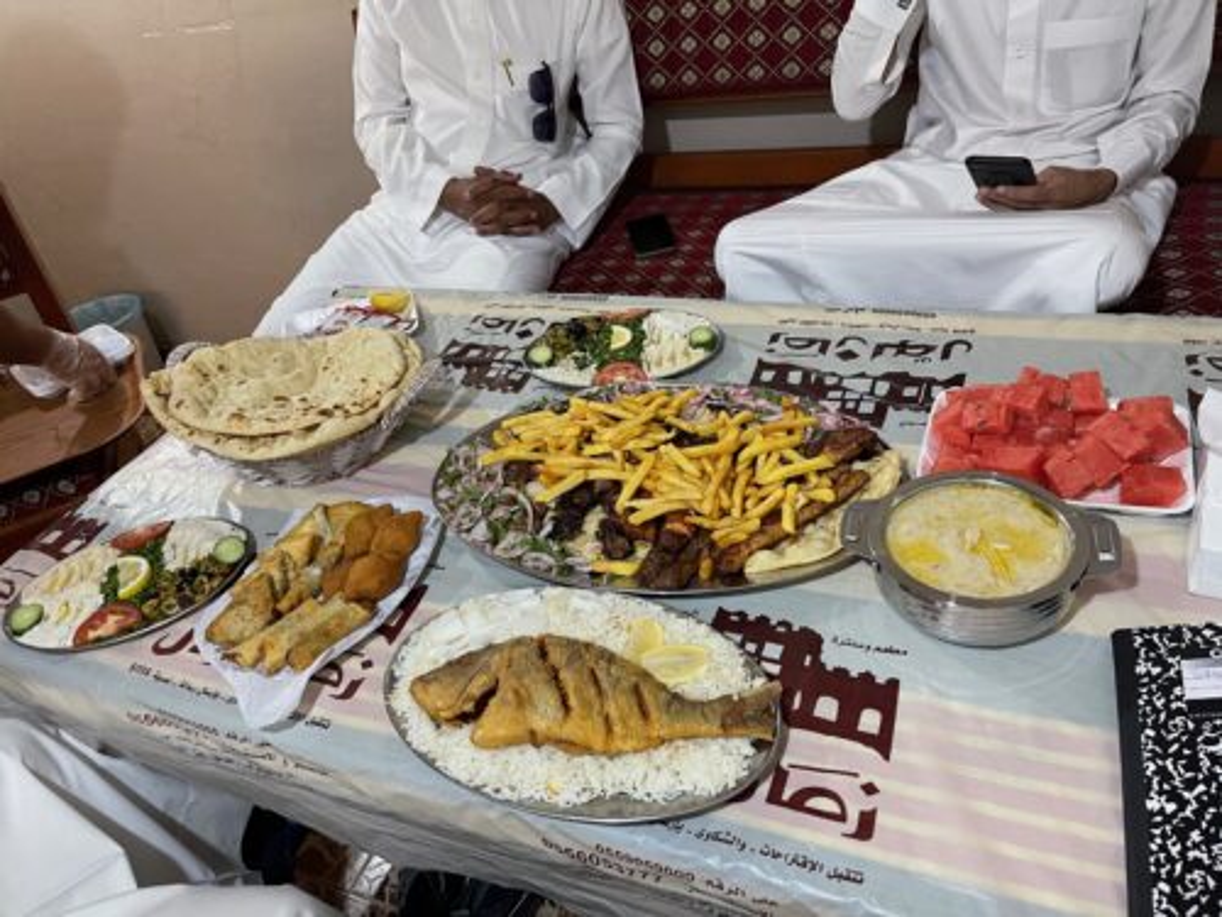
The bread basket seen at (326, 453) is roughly 0.2 metres across.
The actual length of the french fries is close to 0.3 metres.
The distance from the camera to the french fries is 1.3 metres.
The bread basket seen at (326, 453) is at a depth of 1.4 metres.
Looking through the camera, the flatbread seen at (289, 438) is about 1.4 metres away.
